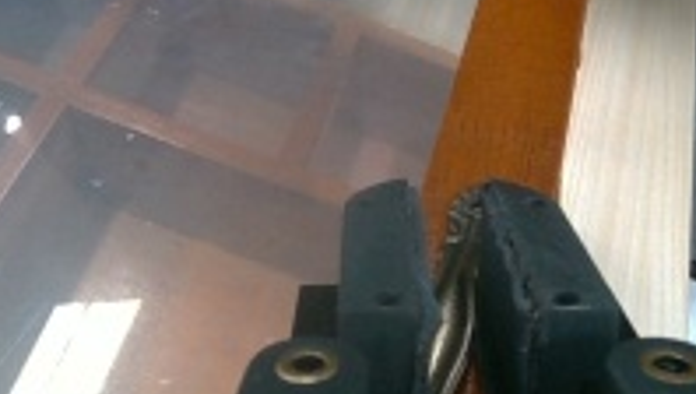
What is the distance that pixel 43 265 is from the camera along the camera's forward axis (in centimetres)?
16.6

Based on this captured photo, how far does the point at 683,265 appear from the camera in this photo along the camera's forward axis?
298 mm

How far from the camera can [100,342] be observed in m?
0.149

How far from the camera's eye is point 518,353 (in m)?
0.079

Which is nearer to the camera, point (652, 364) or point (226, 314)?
point (652, 364)

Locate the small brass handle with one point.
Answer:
(444, 339)

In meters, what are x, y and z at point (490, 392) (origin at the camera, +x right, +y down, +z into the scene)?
(0.017, 0.024, 0.092)

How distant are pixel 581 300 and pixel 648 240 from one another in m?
0.242

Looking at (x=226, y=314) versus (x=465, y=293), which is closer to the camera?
(x=465, y=293)

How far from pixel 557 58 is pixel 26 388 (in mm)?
127

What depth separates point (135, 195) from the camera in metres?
0.175

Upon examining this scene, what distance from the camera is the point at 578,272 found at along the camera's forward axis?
0.270 ft

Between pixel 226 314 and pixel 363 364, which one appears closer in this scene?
pixel 363 364

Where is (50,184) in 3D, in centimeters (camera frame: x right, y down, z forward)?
(-6.9, -0.3, 17.8)

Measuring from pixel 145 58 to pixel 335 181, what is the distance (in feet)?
0.217

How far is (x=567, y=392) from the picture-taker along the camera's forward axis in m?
0.077

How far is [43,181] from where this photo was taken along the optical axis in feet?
0.589

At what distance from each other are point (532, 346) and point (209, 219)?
0.346 ft
